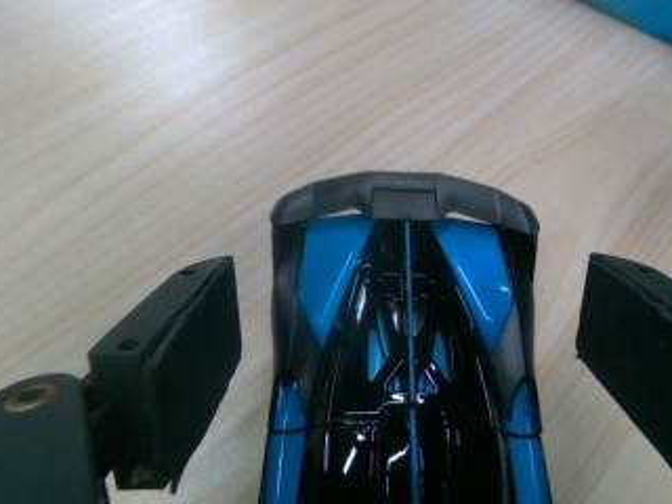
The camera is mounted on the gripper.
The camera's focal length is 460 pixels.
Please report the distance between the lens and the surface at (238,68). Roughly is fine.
0.19 m
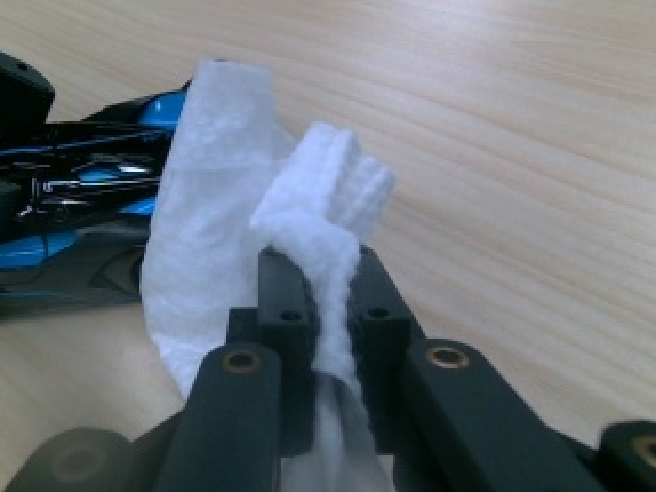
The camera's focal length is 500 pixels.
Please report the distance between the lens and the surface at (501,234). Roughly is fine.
0.15 m
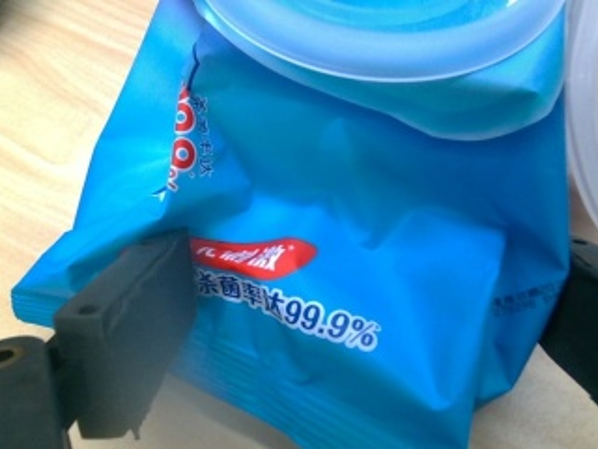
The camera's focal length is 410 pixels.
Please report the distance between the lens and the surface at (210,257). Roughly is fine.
0.08 m
